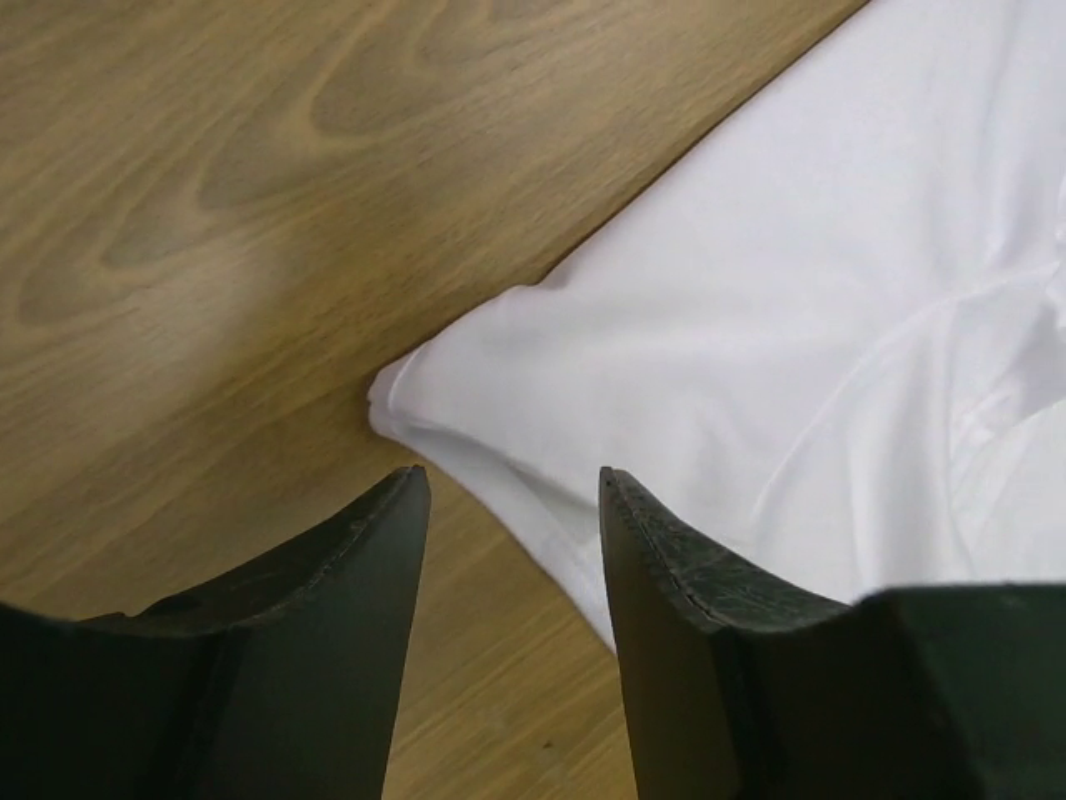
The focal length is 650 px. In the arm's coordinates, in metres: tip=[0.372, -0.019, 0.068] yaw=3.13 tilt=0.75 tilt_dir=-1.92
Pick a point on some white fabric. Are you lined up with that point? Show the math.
White fabric: pixel (808, 337)
Going straight down, the gripper lands at: (468, 431)
Error right in the picture ≈ 0.126 m
Error up in the picture ≈ 0.024 m
Picture right, in the arm's axes = (cos(yaw), sin(yaw)) = (cos(3.13), sin(3.13)) = (-1.000, 0.012)
Picture up, in the arm's axes = (-sin(yaw), cos(yaw)) = (-0.012, -1.000)
Move = error right × picture right + error up × picture up = 0.126 × (-1.000, 0.012) + 0.024 × (-0.012, -1.000) = (-0.126, -0.022) m
Target = tip + move = (0.372, -0.019) + (-0.126, -0.022) = (0.246, -0.041) m
Length of the move = √((-0.126)² + (-0.022)²) = 0.128 m
Lined up (within 0.02 m)? 0.128 ≥ 0.02, so no
